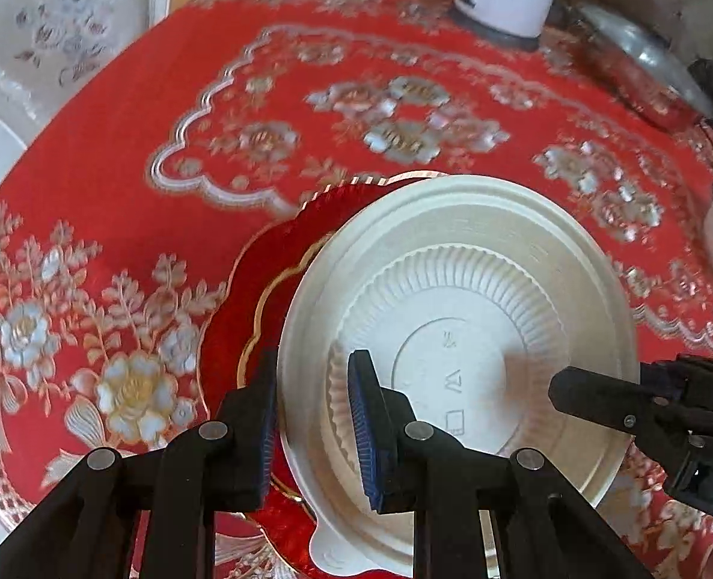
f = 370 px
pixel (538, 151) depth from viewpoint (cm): 28.6
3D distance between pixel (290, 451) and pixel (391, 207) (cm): 8.6
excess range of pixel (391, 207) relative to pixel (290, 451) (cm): 3.0
